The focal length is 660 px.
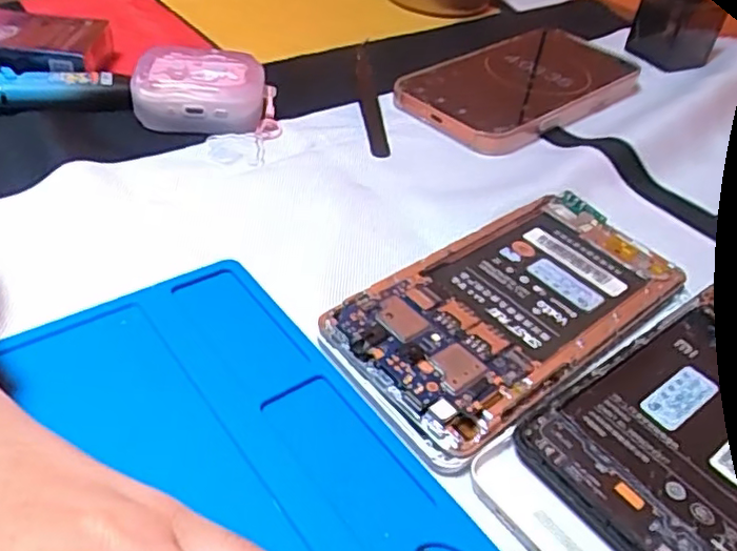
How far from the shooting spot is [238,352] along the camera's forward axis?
225mm

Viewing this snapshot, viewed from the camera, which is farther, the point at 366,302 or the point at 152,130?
the point at 152,130

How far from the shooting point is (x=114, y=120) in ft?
1.146

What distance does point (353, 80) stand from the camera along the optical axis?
1.280ft

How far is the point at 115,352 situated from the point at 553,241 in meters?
0.177

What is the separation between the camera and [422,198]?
0.313 metres

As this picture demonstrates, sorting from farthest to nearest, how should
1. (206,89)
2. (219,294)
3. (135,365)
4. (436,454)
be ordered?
(206,89) > (219,294) > (135,365) > (436,454)

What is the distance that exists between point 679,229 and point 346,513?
0.715 ft

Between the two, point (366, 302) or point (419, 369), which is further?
point (366, 302)

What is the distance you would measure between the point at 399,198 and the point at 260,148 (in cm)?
7.6

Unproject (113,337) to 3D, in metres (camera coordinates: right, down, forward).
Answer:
(-0.088, 0.021, 0.227)

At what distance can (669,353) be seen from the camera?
0.231 m

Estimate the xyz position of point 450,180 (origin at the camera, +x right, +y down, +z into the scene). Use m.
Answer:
(0.041, -0.047, 0.326)

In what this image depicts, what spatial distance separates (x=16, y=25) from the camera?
1.229 ft

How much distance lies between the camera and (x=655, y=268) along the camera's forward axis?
0.267 metres

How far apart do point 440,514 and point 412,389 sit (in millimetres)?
38

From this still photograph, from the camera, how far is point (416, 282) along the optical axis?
0.799 ft

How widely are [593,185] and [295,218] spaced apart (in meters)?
0.149

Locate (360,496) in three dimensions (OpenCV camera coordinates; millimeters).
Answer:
(-2, 64, 189)

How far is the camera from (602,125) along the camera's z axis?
1.339ft

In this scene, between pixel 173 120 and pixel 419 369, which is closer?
pixel 419 369

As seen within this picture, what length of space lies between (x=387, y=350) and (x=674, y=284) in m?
0.128

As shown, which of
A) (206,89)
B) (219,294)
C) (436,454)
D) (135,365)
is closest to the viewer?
(436,454)
